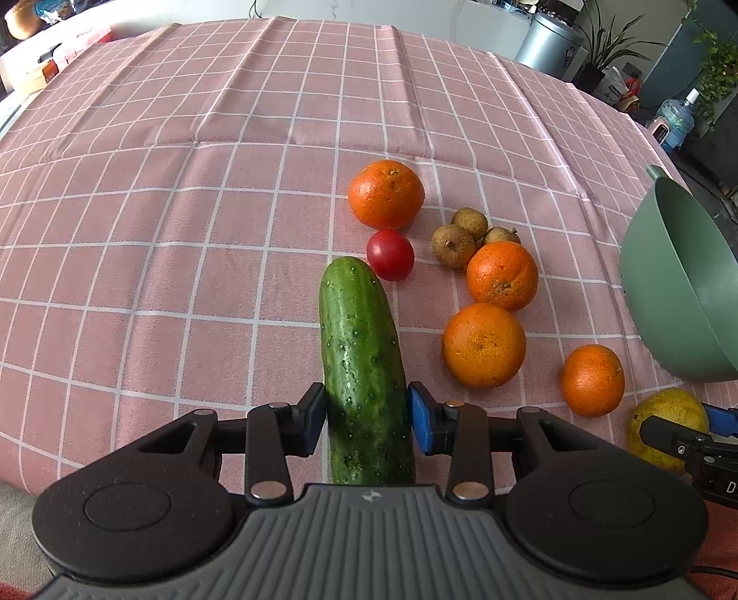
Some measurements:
Could a parallel gripper set to 46 millimeters close around the tomato? Return a boolean.
true
Where along the depth axis is the orange fruit at pixel (483, 342), counting from the camera? Reply in plain English.
The orange fruit at pixel (483, 342) sits about 161 millimeters away.
What depth would a depth sensor at the camera report for the cucumber? Reply in plain English.
It's 137 millimeters away.
